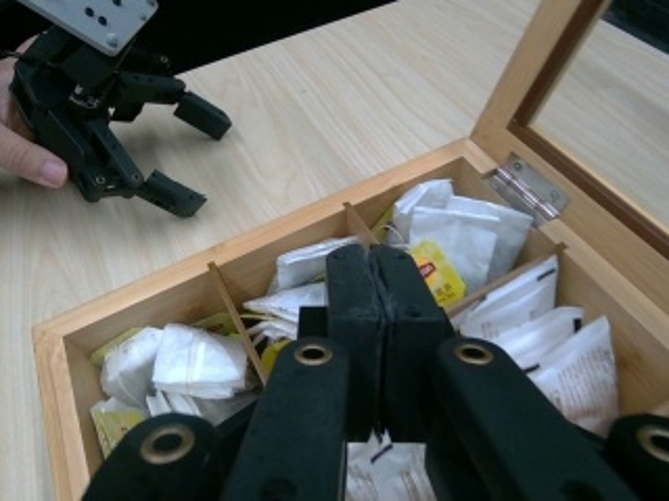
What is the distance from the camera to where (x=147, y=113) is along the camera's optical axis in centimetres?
39.2

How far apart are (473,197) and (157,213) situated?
21.6cm

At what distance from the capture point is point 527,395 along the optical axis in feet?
0.208

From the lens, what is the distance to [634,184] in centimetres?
32.0

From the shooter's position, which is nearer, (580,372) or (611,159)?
(580,372)

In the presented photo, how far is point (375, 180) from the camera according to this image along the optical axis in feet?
0.755

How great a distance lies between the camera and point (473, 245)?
212mm

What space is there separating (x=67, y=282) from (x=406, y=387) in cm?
28.0

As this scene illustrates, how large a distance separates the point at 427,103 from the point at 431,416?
34.6 cm

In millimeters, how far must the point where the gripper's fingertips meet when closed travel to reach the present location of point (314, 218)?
108

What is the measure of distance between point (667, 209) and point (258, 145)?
0.966 feet

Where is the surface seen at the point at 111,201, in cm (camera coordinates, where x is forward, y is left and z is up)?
(33.1, 16.4, 3.6)

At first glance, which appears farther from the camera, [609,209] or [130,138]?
[130,138]

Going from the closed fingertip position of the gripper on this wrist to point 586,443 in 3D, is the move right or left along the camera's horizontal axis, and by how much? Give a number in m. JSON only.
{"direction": "right", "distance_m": 0.024}

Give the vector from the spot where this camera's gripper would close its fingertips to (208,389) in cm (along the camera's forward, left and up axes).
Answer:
(7.7, 6.0, -5.2)

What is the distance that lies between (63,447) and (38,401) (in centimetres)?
10.8

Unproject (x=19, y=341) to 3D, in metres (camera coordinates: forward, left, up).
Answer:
(0.267, 0.189, -0.055)

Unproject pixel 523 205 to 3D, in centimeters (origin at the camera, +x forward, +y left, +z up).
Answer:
(21.8, -9.0, 2.1)

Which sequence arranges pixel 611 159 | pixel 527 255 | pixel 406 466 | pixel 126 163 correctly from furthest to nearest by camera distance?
pixel 611 159 → pixel 126 163 → pixel 527 255 → pixel 406 466

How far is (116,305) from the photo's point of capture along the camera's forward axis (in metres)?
0.194

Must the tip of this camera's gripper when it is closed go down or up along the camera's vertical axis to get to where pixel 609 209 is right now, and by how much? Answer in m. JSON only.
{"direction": "up", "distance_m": 0.024}

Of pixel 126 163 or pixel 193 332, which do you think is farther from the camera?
pixel 126 163

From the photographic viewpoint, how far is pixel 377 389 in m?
0.083

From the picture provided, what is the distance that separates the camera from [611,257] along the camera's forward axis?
194mm

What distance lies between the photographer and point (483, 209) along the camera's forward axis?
0.704ft

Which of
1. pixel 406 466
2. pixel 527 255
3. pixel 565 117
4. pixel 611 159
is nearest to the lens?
pixel 406 466

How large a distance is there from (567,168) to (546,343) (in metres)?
0.079
